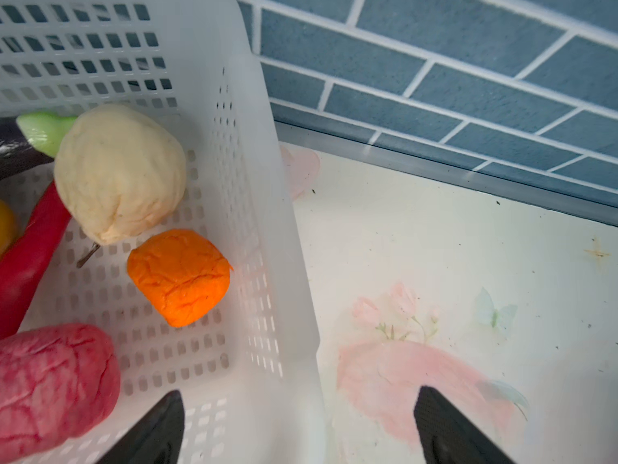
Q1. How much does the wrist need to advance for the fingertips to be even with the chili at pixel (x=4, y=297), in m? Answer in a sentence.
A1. Moving straight along its axis, the tool tip reaches the level of the chili at pixel (x=4, y=297) after 0.075 meters.

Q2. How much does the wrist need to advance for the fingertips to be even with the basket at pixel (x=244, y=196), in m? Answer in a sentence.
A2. Moving straight along its axis, the tool tip reaches the level of the basket at pixel (x=244, y=196) after 0.092 meters.

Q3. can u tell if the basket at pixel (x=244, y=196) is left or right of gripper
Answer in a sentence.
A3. Aligning the TCP with the basket at pixel (x=244, y=196) requires a shift to the left.

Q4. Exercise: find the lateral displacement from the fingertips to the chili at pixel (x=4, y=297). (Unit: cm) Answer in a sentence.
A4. Measured sideways from the fingers, the position of the chili at pixel (x=4, y=297) is 17.7 centimeters to the left.

